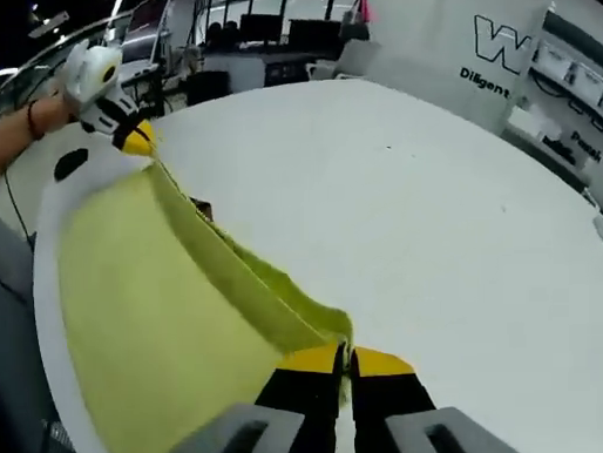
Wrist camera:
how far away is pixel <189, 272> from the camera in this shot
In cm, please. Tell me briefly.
About 19.1 cm.
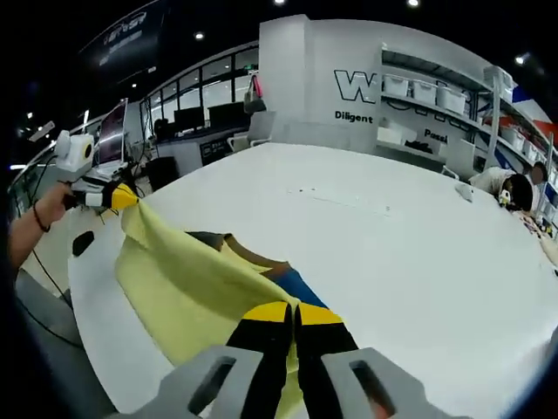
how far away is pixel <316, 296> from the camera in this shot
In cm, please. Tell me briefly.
About 21.7 cm.
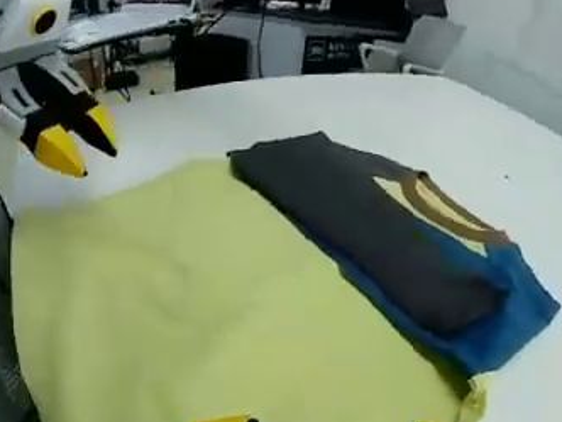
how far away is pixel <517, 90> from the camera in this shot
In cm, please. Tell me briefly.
About 184.3 cm.
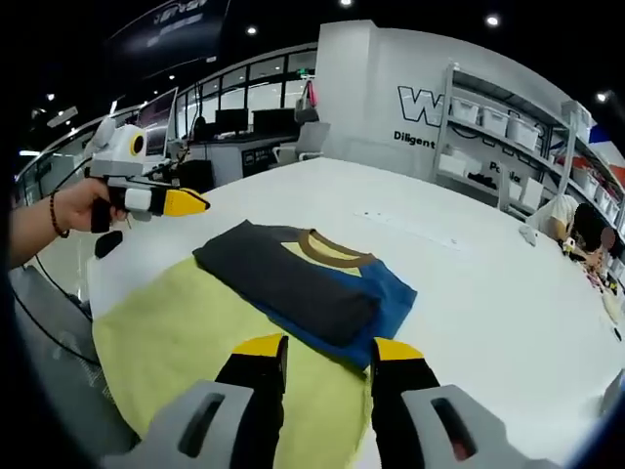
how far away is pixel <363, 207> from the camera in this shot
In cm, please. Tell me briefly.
About 53.5 cm.
